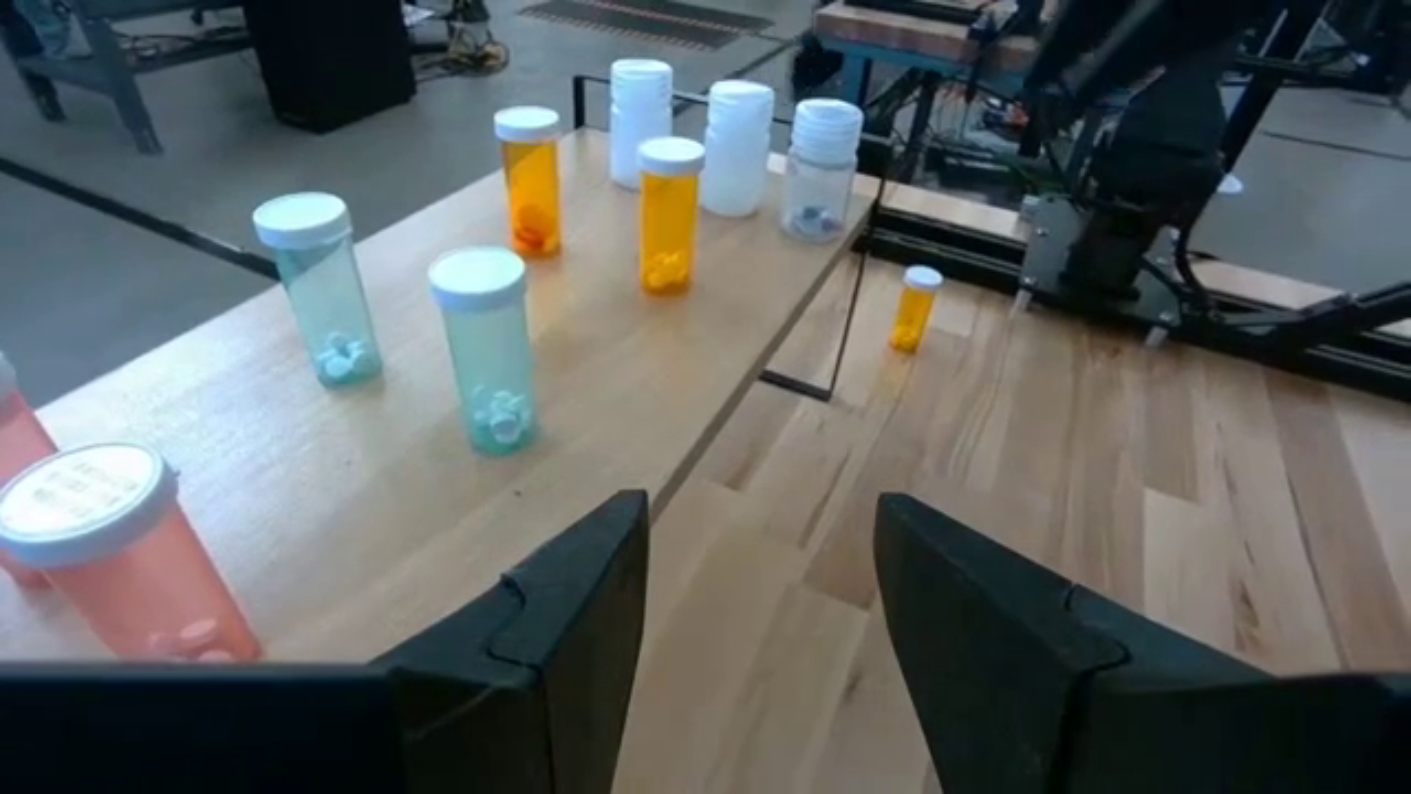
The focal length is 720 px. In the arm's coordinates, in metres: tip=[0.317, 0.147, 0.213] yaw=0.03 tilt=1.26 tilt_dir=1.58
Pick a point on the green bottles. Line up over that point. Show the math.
Green bottles: at (334, 301)
Spot straight below the gripper: below the picture
Error right in the picture ~ -0.131 m
Error up in the picture ~ 0.130 m
Picture right, in the arm's axes = (cos(yaw), sin(yaw)) = (cos(0.03), sin(0.03)) = (1.000, 0.030)
Picture up, in the arm's axes = (-sin(yaw), cos(yaw)) = (-0.030, 1.000)
Move = error right * picture right + error up * picture up = -0.131 * (1.000, 0.030) + 0.130 * (-0.030, 1.000) = (-0.135, 0.126) m
Target = tip + move = (0.317, 0.147) + (-0.135, 0.126) = (0.182, 0.273) m
Length of the move = sqrt((-0.135)**2 + 0.126**2) = 0.185 m
Already lined up (within 0.02 m)? 0.185 >= 0.02, so no
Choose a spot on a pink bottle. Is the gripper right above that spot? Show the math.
Pink bottle: at (111, 550)
Spot straight below the gripper: below the picture
Error right in the picture ~ -0.116 m
Error up in the picture ~ 0.008 m
Picture right, in the arm's axes = (cos(yaw), sin(yaw)) = (cos(0.03), sin(0.03)) = (1.000, 0.030)
Picture up, in the arm's axes = (-sin(yaw), cos(yaw)) = (-0.030, 1.000)
Move = error right * picture right + error up * picture up = -0.116 * (1.000, 0.030) + 0.008 * (-0.030, 1.000) = (-0.116, 0.005) m
Target = tip + move = (0.317, 0.147) + (-0.116, 0.005) = (0.201, 0.152) m
Length of the move = sqrt((-0.116)**2 + 0.005**2) = 0.116 m
Lined up (within 0.02 m)? 0.116 >= 0.02, so no
